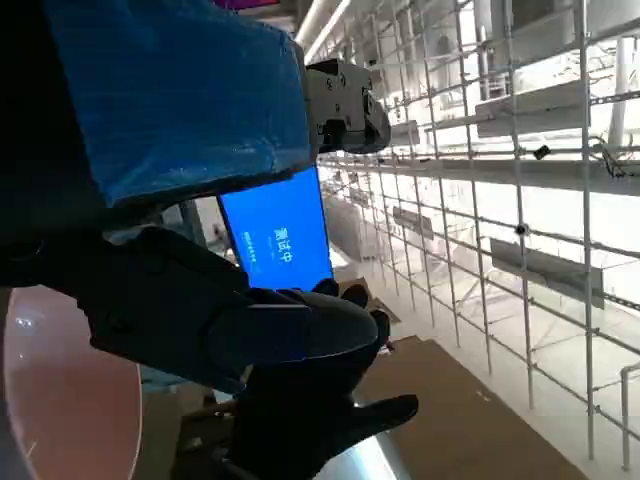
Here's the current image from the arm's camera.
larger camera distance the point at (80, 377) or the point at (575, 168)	The point at (575, 168)
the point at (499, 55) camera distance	2.72 metres
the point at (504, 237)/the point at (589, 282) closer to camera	The point at (589, 282)
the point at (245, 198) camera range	1.30 metres
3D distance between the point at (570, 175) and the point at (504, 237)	0.89 metres
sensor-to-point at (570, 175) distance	2.33 metres
